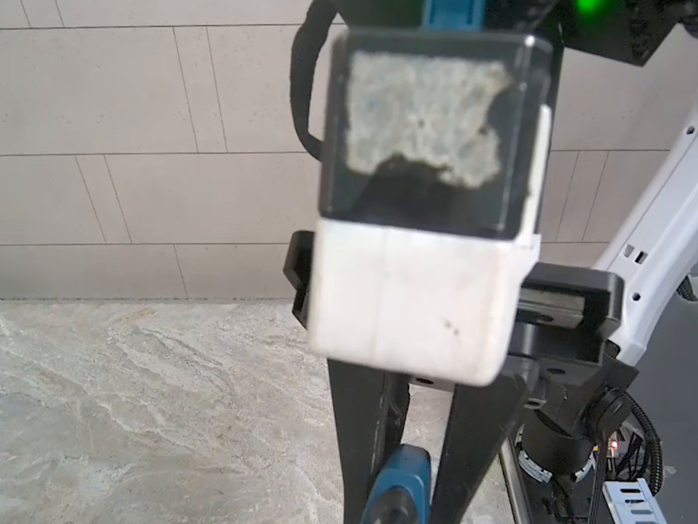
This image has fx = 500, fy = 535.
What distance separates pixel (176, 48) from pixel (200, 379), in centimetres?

35.5 cm.

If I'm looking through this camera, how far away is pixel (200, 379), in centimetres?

57.4 cm.

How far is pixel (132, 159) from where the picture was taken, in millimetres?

674 mm.

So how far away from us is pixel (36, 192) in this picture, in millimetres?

698 mm.

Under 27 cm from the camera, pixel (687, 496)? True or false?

False.

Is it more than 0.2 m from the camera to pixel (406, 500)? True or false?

False.

